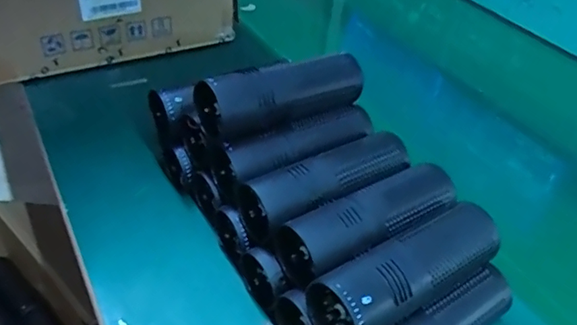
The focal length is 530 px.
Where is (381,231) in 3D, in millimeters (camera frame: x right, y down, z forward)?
(73, 55, 420)

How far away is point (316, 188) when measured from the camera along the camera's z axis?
18.10 inches

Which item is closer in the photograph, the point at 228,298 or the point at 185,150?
the point at 228,298

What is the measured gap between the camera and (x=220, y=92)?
1.541 feet

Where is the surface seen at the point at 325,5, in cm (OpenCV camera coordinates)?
(11.7, -49.1, 166.6)

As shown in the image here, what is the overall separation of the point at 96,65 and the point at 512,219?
168.5 cm

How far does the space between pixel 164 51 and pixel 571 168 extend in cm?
159.3

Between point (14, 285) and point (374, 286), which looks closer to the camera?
point (374, 286)

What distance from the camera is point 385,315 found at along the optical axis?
0.371 m

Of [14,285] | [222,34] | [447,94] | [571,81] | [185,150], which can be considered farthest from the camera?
[447,94]

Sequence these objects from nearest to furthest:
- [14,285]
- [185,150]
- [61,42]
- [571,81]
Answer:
[185,150]
[61,42]
[14,285]
[571,81]

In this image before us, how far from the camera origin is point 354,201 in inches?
17.06

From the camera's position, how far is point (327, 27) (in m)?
1.713

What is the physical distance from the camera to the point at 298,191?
452 mm

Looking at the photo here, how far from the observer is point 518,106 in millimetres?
1925

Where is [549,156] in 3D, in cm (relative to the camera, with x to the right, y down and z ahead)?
(92.3, -2.3, 188.1)

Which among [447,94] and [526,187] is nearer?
[526,187]

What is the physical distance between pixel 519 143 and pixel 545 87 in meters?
0.220

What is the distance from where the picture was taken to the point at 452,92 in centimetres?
214.7

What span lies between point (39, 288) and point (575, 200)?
1762 mm

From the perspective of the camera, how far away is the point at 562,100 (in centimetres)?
186.7

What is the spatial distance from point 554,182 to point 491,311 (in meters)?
1.665

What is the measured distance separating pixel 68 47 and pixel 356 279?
55.8 cm
